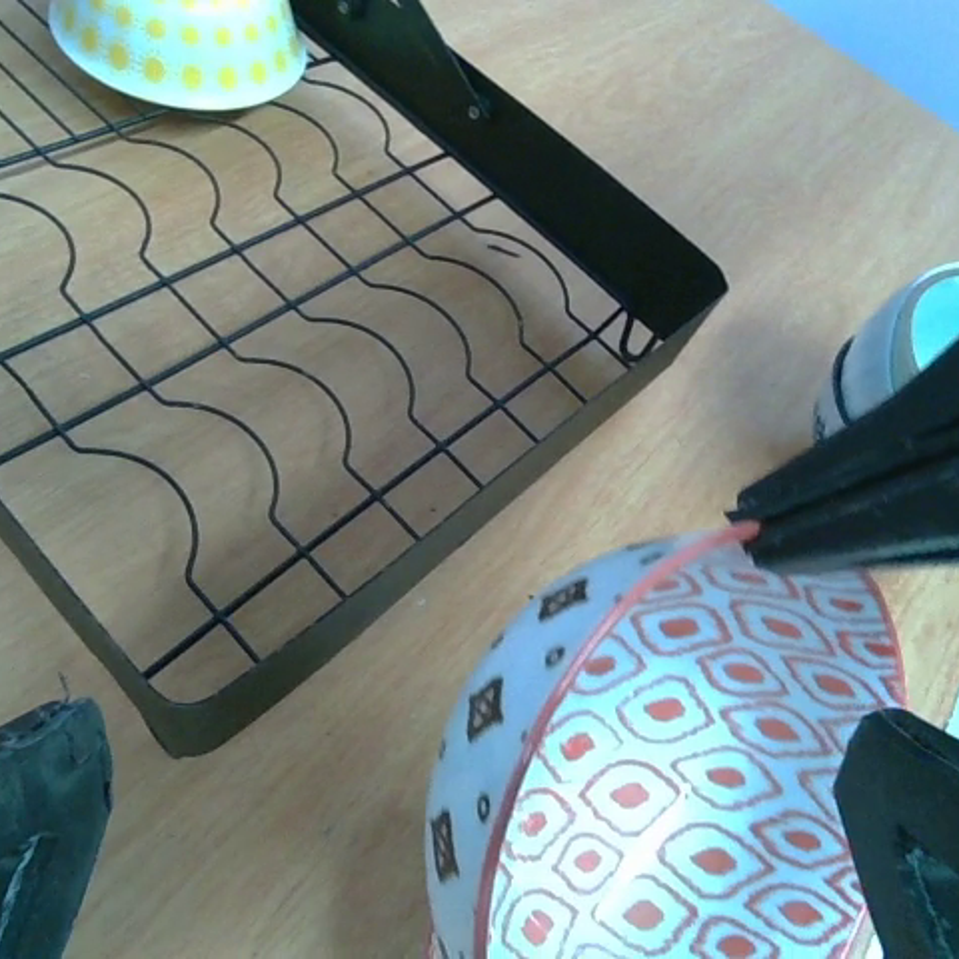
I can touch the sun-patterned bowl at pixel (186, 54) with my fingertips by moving 0.13 m to the left, 0.09 m up and 0.33 m forward.
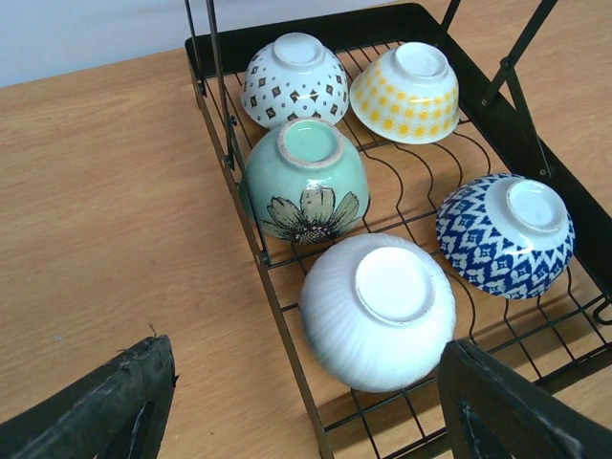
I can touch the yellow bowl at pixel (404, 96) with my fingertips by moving 0.09 m to the right, 0.03 m up and 0.31 m forward.
